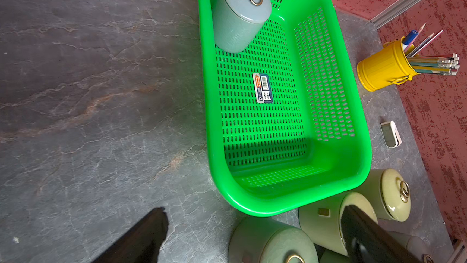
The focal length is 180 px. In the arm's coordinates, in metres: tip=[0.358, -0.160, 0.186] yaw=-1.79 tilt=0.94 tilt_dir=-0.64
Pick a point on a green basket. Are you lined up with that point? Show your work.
Green basket: pixel (289, 150)
Spot straight below the gripper: (189, 197)
Error right in the image ≈ 0.168 m
Error up in the image ≈ 0.068 m
Image right, in the arm's axes = (cos(yaw), sin(yaw)) = (cos(-1.79), sin(-1.79)) = (-0.217, -0.976)
Image up, in the arm's axes = (-sin(yaw), cos(yaw)) = (0.976, -0.217)
Move = error right · image right + error up · image up = 0.168 · (-0.217, -0.976) + 0.068 · (0.976, -0.217) = (0.030, -0.179) m
Target = tip + move = (0.358, -0.160) + (0.030, -0.179) = (0.388, -0.339) m
Distance to move = √(0.030² + (-0.179)²) = 0.181 m
Lined up (within 0.02 m)? 0.181 ≥ 0.02, so no
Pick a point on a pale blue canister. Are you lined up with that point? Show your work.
Pale blue canister: pixel (242, 6)
Spot straight below the gripper: (189, 197)
Error right in the image ≈ 0.025 m
Error up in the image ≈ 0.225 m
Image right, in the arm's axes = (cos(yaw), sin(yaw)) = (cos(-1.79), sin(-1.79)) = (-0.217, -0.976)
Image up, in the arm's axes = (-sin(yaw), cos(yaw)) = (0.976, -0.217)
Move = error right · image right + error up · image up = 0.025 · (-0.217, -0.976) + 0.225 · (0.976, -0.217) = (0.214, -0.073) m
Target = tip + move = (0.358, -0.160) + (0.214, -0.073) = (0.572, -0.233) m
Distance to move = √(0.214² + (-0.073)²) = 0.226 m
Lined up (within 0.02 m)? 0.226 ≥ 0.02, so no
